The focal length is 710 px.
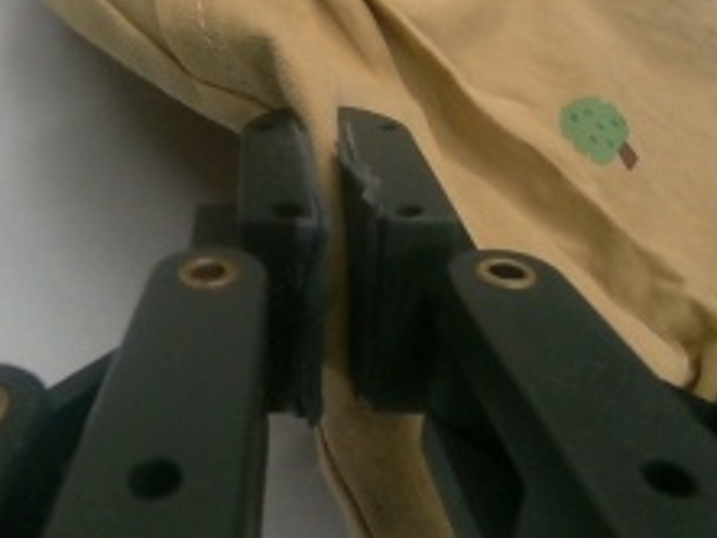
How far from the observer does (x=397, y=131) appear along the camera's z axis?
0.115 meters

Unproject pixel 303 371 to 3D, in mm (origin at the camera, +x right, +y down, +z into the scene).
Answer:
(-8, 14, 96)

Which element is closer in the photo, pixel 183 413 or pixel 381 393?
pixel 183 413

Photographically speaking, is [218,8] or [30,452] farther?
[218,8]

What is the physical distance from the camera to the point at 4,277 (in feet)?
0.510

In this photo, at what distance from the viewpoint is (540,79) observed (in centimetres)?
25.5

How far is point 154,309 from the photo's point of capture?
0.072 m

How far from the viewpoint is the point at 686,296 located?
0.746 feet

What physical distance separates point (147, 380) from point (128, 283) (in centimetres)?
11.2

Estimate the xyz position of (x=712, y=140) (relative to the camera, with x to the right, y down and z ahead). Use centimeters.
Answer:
(13.1, -4.8, 28.0)

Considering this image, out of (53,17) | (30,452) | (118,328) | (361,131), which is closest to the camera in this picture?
(30,452)

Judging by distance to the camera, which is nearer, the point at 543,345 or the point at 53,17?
the point at 543,345

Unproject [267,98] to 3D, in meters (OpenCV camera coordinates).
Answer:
(-0.018, -0.033, 0.133)

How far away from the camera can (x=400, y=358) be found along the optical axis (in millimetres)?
94

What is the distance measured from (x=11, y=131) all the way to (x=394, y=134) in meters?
0.112

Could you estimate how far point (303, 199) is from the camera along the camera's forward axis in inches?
3.73

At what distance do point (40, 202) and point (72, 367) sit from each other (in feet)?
0.142

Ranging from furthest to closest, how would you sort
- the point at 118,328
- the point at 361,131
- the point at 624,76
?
the point at 624,76
the point at 118,328
the point at 361,131

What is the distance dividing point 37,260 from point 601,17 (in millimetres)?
234

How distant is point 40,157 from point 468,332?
0.138 m

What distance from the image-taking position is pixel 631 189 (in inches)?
9.73

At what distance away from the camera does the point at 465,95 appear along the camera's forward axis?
23.0 centimetres

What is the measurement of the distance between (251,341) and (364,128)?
0.058 metres
